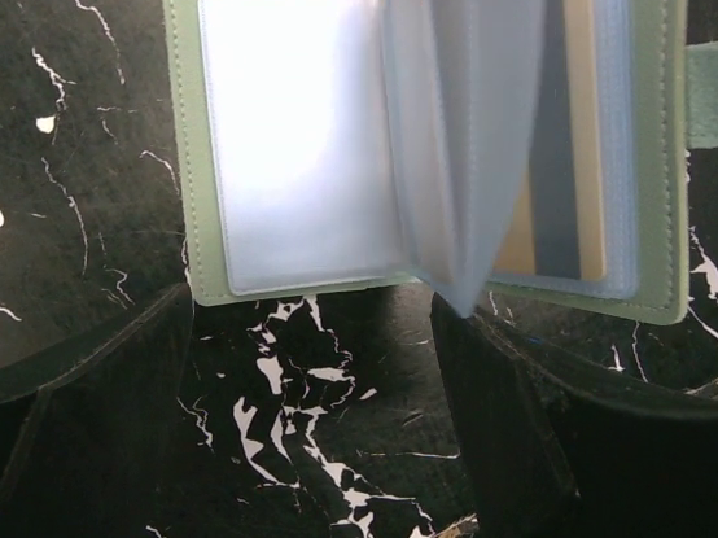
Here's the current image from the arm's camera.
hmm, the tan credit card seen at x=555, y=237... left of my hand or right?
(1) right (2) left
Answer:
1
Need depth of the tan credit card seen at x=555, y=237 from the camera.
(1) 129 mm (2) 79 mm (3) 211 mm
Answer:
1
